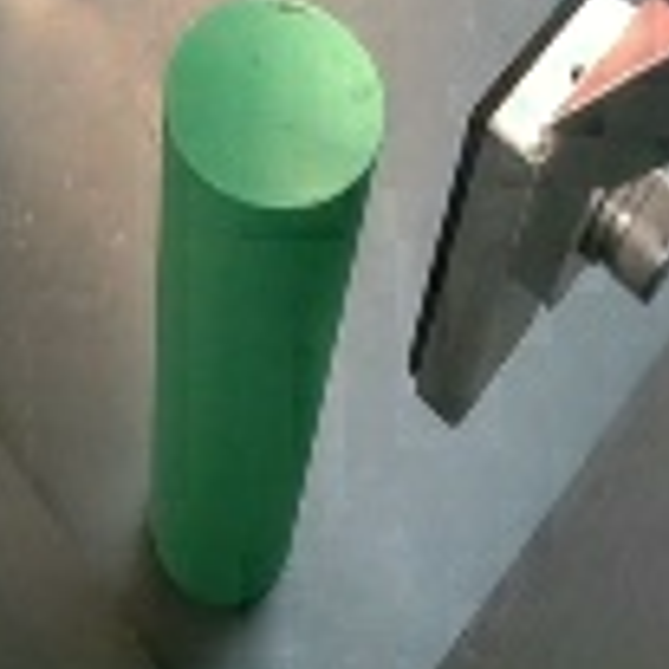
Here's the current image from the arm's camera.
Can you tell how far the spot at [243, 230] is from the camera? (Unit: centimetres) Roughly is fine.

14

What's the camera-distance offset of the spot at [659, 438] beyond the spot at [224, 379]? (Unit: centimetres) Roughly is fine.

7

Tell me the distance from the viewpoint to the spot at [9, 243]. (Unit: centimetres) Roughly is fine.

25

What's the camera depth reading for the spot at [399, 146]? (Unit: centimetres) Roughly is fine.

28

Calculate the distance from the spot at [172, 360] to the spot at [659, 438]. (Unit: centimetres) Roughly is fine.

12

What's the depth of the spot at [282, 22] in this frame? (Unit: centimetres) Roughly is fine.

15

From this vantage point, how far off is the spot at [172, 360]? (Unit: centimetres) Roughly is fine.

17

